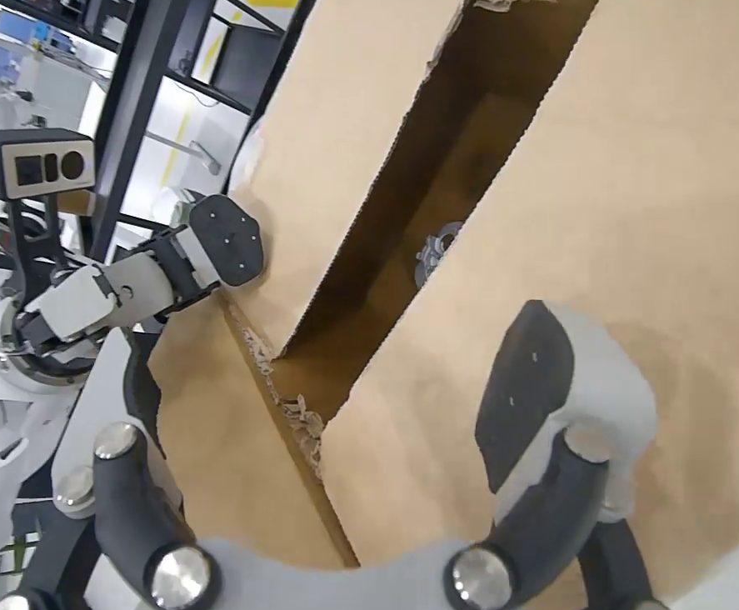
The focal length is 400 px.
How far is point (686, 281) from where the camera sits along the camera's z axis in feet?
0.347

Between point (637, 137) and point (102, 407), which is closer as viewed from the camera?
point (102, 407)

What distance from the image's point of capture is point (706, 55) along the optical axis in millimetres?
105

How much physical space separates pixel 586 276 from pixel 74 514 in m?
0.136

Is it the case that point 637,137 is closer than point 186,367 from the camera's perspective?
Yes

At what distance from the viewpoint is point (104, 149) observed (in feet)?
2.537

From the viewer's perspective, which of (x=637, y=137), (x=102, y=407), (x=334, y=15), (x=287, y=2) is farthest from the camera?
(x=287, y=2)

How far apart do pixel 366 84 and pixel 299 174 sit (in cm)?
6.5

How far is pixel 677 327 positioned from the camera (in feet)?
0.348

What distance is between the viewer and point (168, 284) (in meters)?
0.250

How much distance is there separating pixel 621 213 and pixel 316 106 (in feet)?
0.582

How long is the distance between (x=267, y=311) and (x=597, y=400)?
216mm

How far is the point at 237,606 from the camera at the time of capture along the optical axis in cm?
6.3

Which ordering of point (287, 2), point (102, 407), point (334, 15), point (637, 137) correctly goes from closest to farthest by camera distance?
point (102, 407)
point (637, 137)
point (334, 15)
point (287, 2)

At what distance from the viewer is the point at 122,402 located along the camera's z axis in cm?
8.6

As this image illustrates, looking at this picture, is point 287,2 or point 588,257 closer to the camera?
point 588,257

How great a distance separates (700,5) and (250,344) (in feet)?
0.823

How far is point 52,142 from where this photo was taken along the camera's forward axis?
221 mm

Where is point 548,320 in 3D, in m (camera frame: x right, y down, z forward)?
(0.037, 0.004, 0.086)

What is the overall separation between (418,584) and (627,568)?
41 millimetres

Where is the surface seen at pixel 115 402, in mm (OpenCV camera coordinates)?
(-55, 22, 86)

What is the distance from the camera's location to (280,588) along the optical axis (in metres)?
0.064

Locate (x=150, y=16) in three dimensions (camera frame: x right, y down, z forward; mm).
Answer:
(-388, -506, 656)
